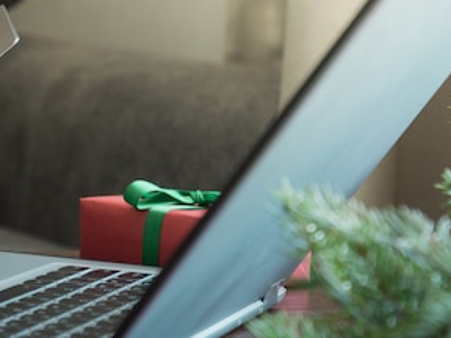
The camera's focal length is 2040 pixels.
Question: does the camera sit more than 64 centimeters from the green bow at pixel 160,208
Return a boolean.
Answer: True

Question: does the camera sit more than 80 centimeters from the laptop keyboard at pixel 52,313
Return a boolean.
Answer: True

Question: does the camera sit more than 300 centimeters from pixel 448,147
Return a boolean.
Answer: False

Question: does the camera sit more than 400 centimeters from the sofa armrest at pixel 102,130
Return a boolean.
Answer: False

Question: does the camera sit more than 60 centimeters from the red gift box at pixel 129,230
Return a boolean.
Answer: True

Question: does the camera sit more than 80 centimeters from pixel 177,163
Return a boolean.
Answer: True

